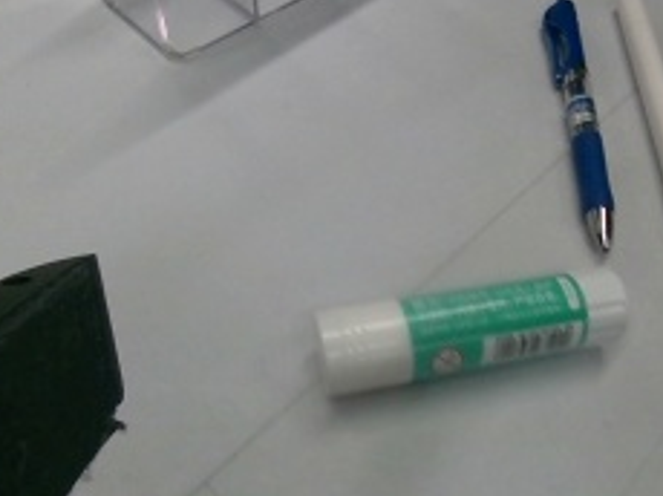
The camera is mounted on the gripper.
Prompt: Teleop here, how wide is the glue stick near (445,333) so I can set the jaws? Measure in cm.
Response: 2.3 cm

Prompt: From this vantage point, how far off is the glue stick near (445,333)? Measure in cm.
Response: 18.2 cm

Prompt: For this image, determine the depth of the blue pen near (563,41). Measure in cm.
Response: 27.5 cm

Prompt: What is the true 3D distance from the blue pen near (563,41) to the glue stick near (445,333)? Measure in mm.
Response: 171 mm

